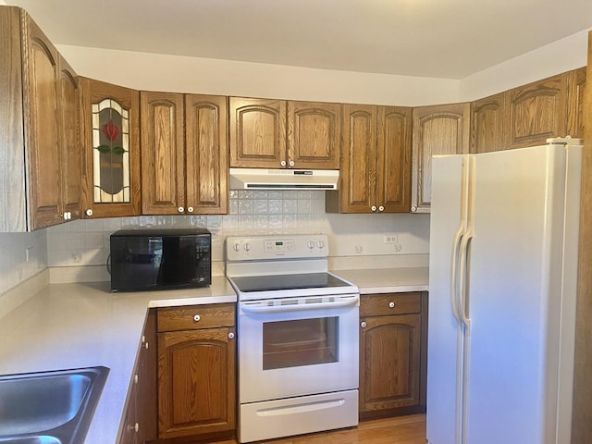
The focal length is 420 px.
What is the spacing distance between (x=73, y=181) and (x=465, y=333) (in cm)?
203

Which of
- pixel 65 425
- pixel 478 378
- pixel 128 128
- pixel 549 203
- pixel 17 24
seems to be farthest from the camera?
pixel 128 128

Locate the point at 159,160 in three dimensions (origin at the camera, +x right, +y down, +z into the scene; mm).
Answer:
(-821, -370, 2547)

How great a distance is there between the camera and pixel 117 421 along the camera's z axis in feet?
3.56

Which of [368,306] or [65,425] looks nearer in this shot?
[65,425]

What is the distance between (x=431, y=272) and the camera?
231 cm

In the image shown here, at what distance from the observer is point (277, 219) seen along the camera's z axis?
3.07 meters

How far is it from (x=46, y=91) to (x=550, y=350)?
7.12 feet

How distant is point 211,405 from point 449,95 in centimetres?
282

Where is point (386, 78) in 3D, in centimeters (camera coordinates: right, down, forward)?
(68, -109, 320)

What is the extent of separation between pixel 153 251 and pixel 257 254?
2.35 ft

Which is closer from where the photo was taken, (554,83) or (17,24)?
(17,24)

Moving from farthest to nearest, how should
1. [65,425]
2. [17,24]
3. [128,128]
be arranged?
[128,128] > [17,24] > [65,425]

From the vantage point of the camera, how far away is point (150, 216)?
285 centimetres

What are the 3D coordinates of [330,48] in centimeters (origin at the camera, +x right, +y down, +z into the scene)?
(22, -108, 264)

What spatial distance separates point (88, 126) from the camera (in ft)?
7.32

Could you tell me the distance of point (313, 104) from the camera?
277 centimetres

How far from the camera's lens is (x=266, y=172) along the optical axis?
2697mm

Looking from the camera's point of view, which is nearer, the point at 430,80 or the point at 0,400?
the point at 0,400

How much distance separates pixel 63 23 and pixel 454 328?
2615 mm

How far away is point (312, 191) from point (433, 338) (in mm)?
1336

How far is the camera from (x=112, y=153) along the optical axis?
2385 mm

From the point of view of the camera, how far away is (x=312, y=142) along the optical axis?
2.78 m
